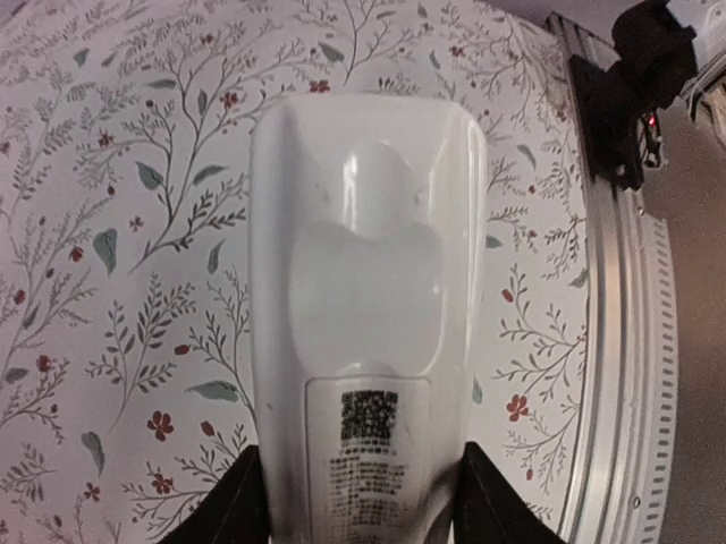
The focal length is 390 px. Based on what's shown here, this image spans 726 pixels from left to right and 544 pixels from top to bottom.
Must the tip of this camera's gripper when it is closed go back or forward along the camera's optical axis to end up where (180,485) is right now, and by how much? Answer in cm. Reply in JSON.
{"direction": "forward", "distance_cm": 9.1}

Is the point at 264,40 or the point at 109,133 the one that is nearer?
the point at 109,133

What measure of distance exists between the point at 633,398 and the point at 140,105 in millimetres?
474

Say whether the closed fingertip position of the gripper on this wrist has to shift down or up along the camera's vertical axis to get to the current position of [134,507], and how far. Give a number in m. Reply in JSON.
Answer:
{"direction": "down", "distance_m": 0.091}

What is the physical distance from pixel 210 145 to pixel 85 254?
0.393ft

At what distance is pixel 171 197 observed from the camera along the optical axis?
24.3 cm

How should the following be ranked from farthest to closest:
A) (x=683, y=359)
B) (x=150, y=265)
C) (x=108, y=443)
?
(x=683, y=359), (x=150, y=265), (x=108, y=443)

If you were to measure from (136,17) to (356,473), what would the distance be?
44.8cm

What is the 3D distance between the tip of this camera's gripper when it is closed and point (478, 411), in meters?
0.163

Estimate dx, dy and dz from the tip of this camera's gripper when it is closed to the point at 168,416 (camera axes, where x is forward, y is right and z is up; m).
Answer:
(0.104, -0.113, -0.036)

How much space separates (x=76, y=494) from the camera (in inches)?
6.50

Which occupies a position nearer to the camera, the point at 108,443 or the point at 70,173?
the point at 108,443

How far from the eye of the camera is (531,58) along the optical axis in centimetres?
38.2

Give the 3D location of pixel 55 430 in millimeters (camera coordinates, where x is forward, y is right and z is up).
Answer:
(176, -192, -103)

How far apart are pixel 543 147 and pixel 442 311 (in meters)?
0.321

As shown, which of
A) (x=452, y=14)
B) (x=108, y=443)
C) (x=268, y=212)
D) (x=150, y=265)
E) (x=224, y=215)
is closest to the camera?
(x=268, y=212)

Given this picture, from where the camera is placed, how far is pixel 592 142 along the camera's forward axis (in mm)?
345

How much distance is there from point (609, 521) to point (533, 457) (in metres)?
0.104

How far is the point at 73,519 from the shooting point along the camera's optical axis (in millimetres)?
158

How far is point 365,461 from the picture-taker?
7.2 centimetres

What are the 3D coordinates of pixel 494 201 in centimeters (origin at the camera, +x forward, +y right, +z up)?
(29.1, 10.6, 5.1)

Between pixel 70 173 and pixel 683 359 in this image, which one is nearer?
pixel 70 173

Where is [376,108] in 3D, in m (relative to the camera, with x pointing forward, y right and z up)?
(0.074, 0.003, 0.032)

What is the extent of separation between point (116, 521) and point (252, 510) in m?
0.180

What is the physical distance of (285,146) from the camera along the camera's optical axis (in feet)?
0.236

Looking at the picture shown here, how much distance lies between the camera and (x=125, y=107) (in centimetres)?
26.2

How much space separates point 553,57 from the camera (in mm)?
395
